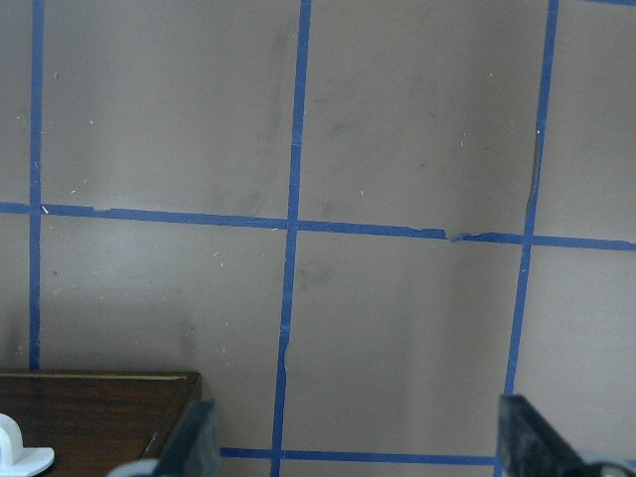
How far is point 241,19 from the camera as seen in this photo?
428mm

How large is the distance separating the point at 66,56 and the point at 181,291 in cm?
24.3

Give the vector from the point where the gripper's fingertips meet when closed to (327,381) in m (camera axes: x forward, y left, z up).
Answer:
(0.314, 0.004, -0.087)

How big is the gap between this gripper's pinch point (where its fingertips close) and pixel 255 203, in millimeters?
312

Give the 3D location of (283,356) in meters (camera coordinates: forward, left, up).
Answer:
(0.469, 0.036, -0.118)

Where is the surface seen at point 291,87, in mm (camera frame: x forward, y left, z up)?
(438, 26, 145)

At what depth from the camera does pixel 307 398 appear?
476 millimetres

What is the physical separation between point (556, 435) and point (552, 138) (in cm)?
40.8

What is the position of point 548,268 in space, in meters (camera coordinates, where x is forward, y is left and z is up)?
(0.473, -0.235, -0.029)

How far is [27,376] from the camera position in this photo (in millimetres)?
441

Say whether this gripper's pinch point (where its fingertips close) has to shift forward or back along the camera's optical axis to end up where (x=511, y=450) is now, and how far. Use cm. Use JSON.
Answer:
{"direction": "back", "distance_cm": 2.6}

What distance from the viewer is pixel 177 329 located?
1.509 feet

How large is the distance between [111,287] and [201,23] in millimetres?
266

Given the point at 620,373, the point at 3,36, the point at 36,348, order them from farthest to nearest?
the point at 620,373
the point at 36,348
the point at 3,36

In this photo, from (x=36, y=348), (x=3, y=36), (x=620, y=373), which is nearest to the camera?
(x=3, y=36)

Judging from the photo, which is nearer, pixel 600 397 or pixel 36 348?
pixel 36 348

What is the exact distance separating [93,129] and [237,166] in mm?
137

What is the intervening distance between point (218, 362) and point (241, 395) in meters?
0.042

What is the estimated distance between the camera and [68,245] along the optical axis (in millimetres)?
444

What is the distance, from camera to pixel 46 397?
41.5 centimetres

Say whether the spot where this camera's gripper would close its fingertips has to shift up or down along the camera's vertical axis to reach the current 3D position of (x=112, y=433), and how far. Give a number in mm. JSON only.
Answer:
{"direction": "down", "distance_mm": 100}

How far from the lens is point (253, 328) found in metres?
0.464

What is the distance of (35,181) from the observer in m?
0.436

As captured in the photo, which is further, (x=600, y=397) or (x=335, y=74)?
(x=600, y=397)

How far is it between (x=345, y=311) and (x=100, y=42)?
1.130 feet

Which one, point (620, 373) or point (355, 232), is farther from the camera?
point (620, 373)

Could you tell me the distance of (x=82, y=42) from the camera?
0.423 m
